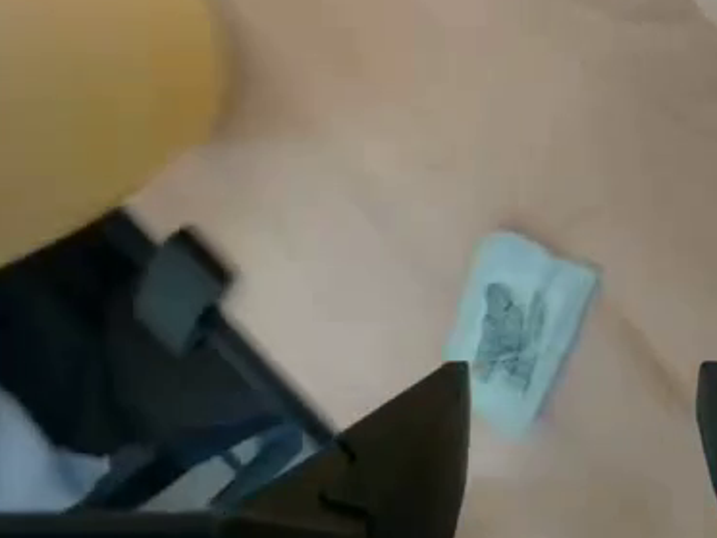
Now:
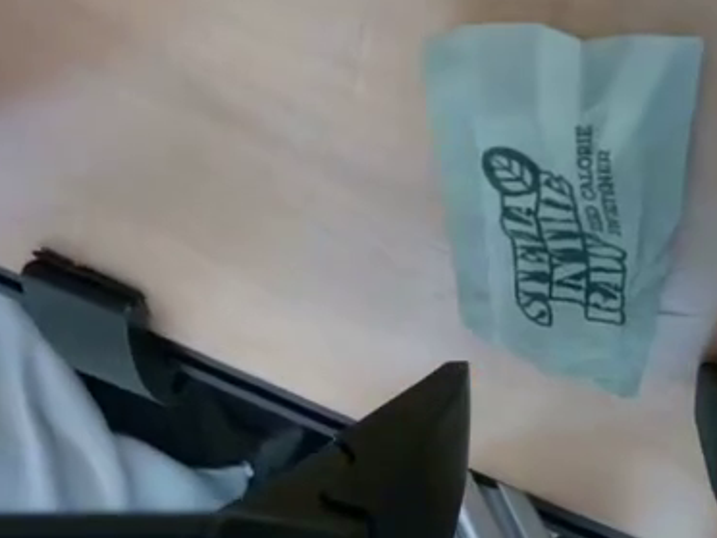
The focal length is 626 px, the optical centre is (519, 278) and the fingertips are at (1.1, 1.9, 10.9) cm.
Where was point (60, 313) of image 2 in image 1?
[172, 272]
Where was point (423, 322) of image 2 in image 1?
[411, 346]
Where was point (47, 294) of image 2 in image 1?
[173, 256]
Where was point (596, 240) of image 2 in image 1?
[525, 345]
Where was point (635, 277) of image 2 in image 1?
[538, 370]
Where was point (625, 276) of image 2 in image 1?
[533, 368]
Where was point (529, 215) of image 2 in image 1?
[497, 321]
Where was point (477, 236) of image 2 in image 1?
[469, 321]
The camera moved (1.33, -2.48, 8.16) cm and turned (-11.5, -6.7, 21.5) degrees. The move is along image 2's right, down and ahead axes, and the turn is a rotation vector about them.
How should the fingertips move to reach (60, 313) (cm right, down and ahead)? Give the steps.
Same point in image 1: (172, 272)
Lens distortion: small
With the camera's turn undone = (172, 272) rotated by (11.5, 6.7, -21.5) degrees = (258, 260)
Parallax in x = 258 - 60 = 198 px
Pixels from centre = 258 - 519 = -261 px
Depth = (focal length · move right - pixels from centre · move ahead) / parallax = (626 · 1.33 - (-261) · 8.16) / 198 = (832.58 - (-2129.76)) / 198 = 2962.34 / 198 = 15.0 cm
Right of the camera ≈ -11.2 cm
Down from the camera ≈ 0.9 cm
From the fingertips = (right, down, depth) - fingertips = (-11.2, 0.9, 15.0) - (1.1, 1.9, 10.9) = (-12.3, -1.0, 4.1) cm
If I closed now, would that point be between the fingertips? no
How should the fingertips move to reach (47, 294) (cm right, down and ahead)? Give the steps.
Same point in image 1: (173, 256)
Lens distortion: small
With the camera's turn undone = (173, 256) rotated by (11.5, 6.7, -21.5) degrees = (252, 246)
Parallax in x = 252 - 47 = 205 px
Pixels from centre = 252 - 519 = -267 px
Depth = (focal length · move right - pixels from centre · move ahead) / parallax = (626 · 1.33 - (-267) · 8.16) / 205 = (832.58 - (-2178.72)) / 205 = 3011.3 / 205 = 14.7 cm
Right of the camera ≈ -11.3 cm
Down from the camera ≈ 0.4 cm
From the fingertips = (right, down, depth) - fingertips = (-11.3, 0.4, 14.7) - (1.1, 1.9, 10.9) = (-12.4, -1.5, 3.8) cm
If I closed now, would that point be between the fingertips? no
